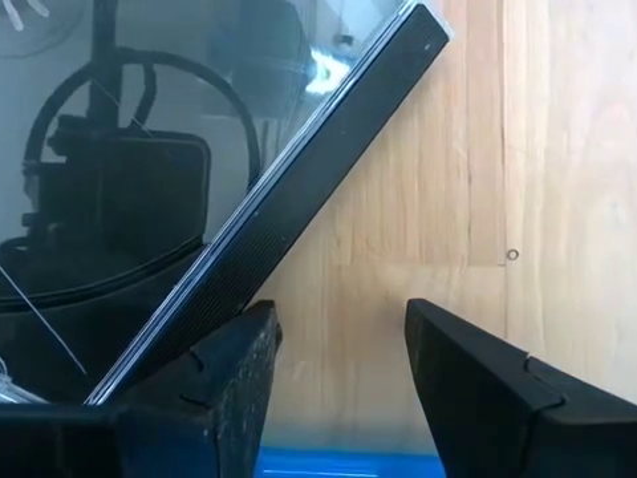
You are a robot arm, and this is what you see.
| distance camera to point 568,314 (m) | 0.112 |
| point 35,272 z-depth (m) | 0.095 |
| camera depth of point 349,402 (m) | 0.106 |
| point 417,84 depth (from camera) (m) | 0.113 |
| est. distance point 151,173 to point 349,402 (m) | 0.073 |
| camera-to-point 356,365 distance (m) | 0.106 |
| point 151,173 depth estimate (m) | 0.100 |
